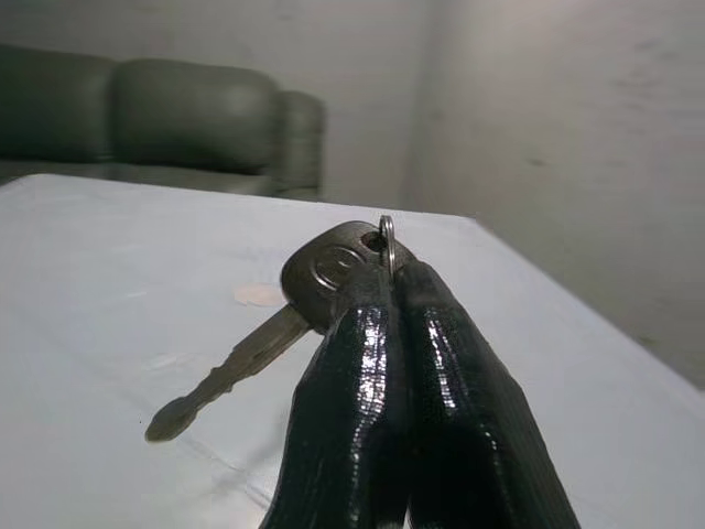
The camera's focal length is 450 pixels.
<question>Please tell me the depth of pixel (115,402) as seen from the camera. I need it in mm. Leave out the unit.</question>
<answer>278</answer>
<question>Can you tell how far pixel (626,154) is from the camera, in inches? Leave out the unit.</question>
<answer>30.6</answer>
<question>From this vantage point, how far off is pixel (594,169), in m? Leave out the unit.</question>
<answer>0.788</answer>
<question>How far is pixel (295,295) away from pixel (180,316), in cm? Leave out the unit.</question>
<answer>30.4</answer>
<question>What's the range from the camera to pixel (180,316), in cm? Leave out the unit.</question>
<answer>37.8</answer>
